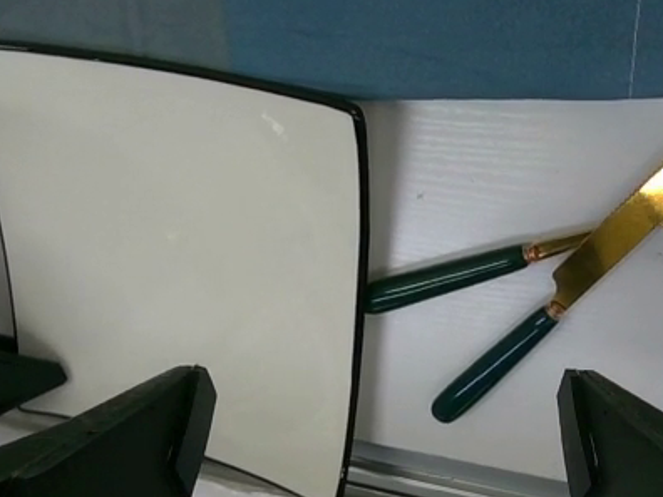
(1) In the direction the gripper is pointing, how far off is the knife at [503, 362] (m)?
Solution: 0.086 m.
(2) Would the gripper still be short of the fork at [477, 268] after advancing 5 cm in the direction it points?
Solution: Yes.
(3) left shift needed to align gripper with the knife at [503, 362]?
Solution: No.
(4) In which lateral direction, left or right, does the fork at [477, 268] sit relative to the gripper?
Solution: Right.
